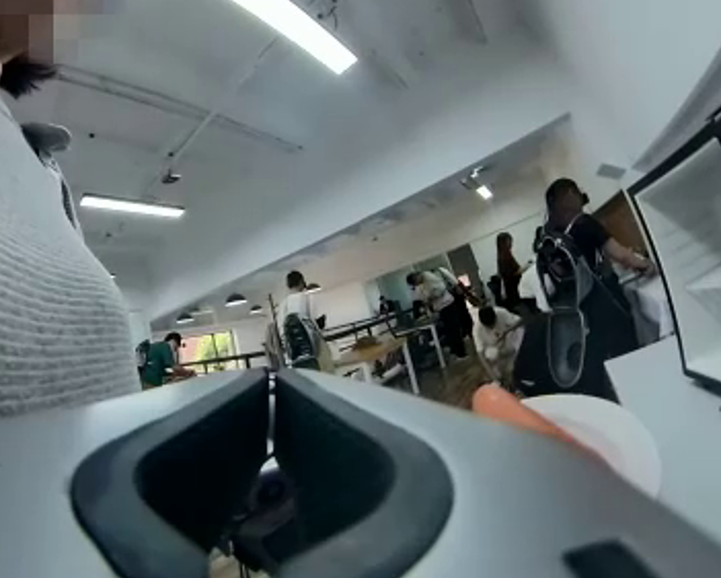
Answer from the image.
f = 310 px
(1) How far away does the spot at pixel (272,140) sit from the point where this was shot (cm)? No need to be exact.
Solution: That's 308 centimeters.
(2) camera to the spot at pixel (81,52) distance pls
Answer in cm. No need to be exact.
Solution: The camera is 117 centimeters from the spot at pixel (81,52).
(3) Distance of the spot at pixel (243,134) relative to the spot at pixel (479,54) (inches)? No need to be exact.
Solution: Around 100 inches.
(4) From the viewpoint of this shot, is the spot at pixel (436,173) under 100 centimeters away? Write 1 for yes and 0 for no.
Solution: 0
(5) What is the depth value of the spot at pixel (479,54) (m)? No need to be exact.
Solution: 2.46 meters, roughly.
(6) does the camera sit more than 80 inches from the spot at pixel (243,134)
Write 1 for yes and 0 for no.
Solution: 1
